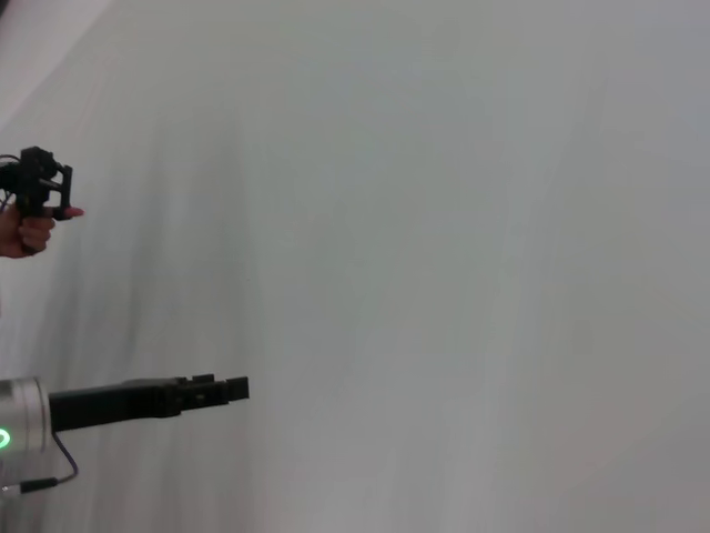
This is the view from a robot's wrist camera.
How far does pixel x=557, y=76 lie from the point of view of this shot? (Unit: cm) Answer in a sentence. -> The distance between the lens and pixel x=557, y=76 is 45.9 centimeters.
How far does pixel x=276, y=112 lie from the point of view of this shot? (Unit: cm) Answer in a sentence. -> The distance between the lens and pixel x=276, y=112 is 60.5 centimeters.
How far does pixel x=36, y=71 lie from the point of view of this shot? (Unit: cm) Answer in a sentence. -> The distance between the lens and pixel x=36, y=71 is 89.7 centimeters.
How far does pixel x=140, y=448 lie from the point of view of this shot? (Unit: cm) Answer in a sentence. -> The distance between the lens and pixel x=140, y=448 is 60.3 centimeters.
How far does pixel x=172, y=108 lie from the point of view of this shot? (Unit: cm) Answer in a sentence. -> The distance between the lens and pixel x=172, y=108 is 69.9 centimeters.
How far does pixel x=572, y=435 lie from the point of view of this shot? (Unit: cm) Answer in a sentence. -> The distance between the lens and pixel x=572, y=435 is 40.0 centimeters.
